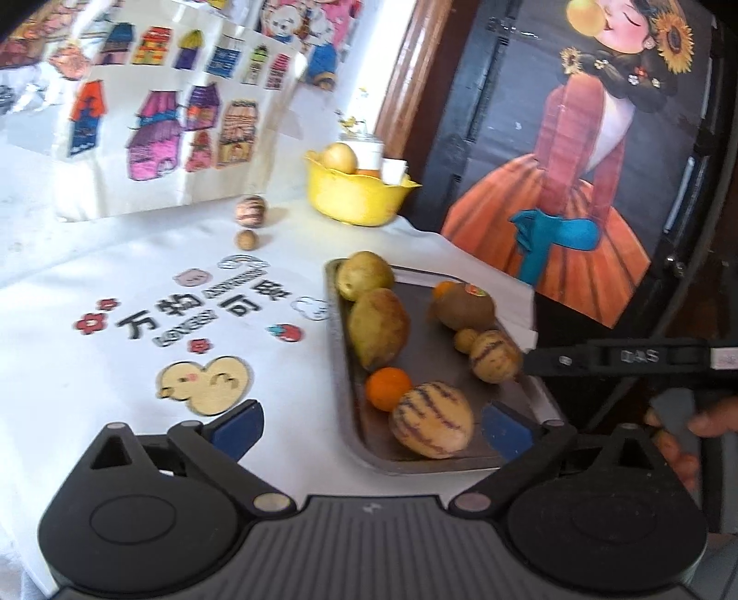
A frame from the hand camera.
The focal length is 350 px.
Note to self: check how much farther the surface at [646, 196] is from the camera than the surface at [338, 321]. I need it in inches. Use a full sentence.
With the surface at [338, 321] set to zero depth, the surface at [646, 196] sits at 13.6 in.
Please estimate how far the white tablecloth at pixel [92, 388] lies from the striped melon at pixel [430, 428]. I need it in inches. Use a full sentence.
Taking depth into account, the white tablecloth at pixel [92, 388] and the striped melon at pixel [430, 428] are 8.8 in apart.
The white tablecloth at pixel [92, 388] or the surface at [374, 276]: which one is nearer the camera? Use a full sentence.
Out of the white tablecloth at pixel [92, 388] and the surface at [374, 276], closest to the camera is the white tablecloth at pixel [92, 388].
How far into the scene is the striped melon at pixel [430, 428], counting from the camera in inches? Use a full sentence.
The striped melon at pixel [430, 428] appears at a camera distance of 7.5 in.
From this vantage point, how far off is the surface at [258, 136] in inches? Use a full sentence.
The estimated depth of the surface at [258, 136] from the camera is 17.8 in.
